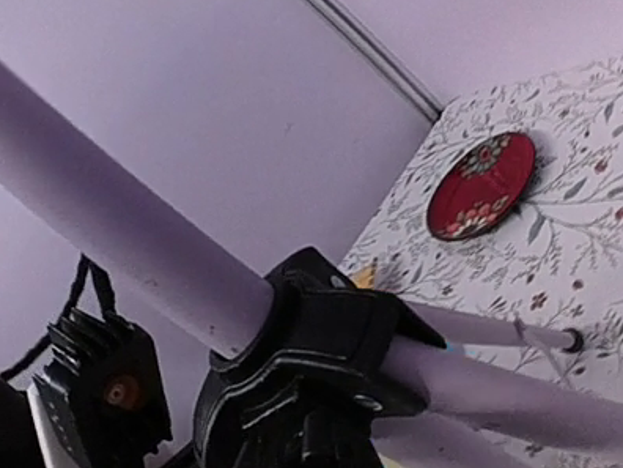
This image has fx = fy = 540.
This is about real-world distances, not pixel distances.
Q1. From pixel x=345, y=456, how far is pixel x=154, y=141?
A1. Approx. 72.1 centimeters.

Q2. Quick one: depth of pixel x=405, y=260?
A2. Approx. 65.6 centimeters.

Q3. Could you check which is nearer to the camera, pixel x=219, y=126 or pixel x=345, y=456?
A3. Pixel x=345, y=456.

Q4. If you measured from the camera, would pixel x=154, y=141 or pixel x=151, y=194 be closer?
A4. Pixel x=151, y=194.

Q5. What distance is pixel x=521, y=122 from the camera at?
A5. Approx. 63.5 centimeters.

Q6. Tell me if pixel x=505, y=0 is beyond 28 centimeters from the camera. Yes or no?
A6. Yes.

